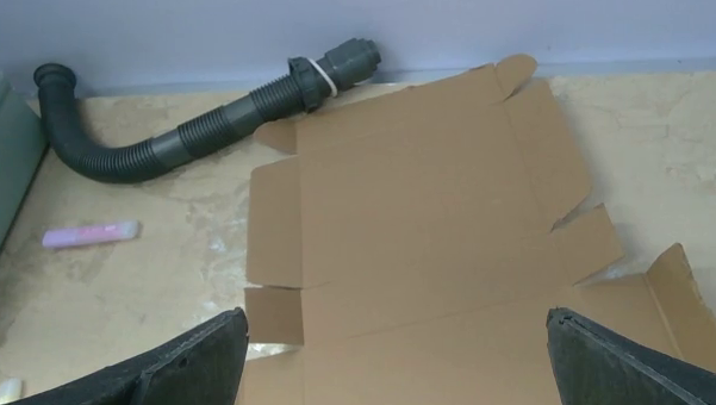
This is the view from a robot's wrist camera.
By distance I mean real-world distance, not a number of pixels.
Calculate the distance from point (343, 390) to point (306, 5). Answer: Approx. 17.6 in
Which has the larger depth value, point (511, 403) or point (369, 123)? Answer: Point (369, 123)
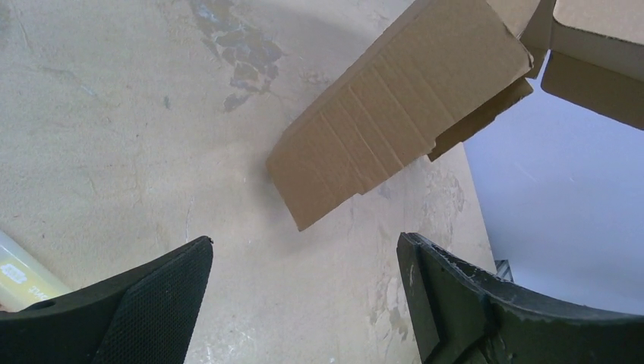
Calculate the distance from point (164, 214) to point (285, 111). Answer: Approx. 6.8 in
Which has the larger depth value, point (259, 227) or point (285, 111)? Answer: Point (285, 111)
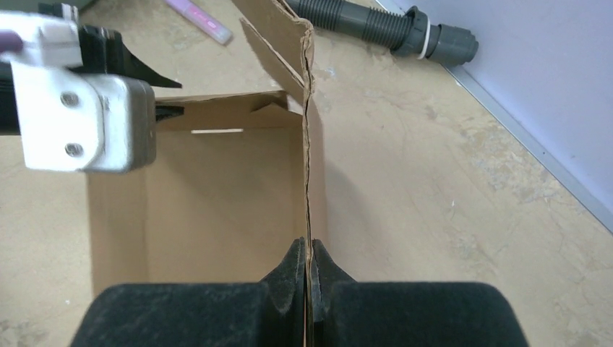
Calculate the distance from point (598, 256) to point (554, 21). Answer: Approx. 12.8 in
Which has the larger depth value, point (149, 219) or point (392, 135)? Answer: Point (392, 135)
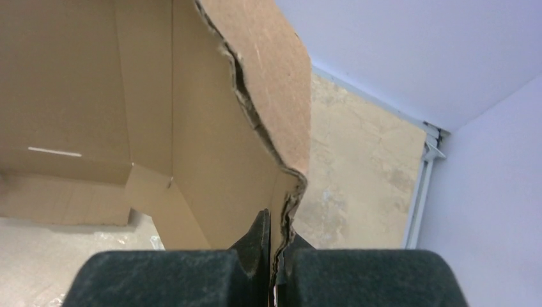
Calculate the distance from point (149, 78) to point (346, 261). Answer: Approx. 11.5 in
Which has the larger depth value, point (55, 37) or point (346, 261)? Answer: Point (55, 37)
